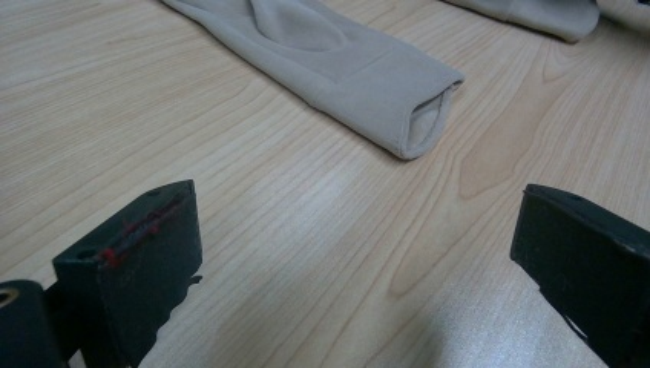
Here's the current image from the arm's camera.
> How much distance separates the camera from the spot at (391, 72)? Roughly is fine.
Roughly 0.21 m from the viewpoint.
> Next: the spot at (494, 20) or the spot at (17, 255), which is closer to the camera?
Closer: the spot at (17, 255)
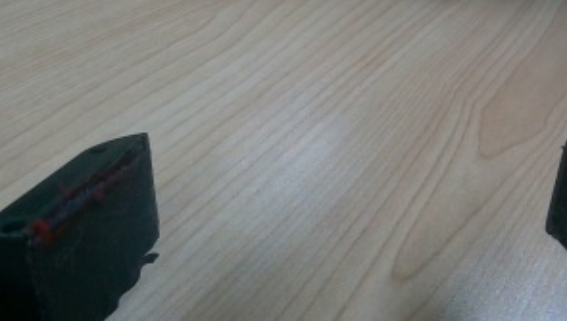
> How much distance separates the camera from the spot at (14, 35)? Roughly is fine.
Roughly 0.18 m from the viewpoint.
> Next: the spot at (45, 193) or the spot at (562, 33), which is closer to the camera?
Closer: the spot at (45, 193)
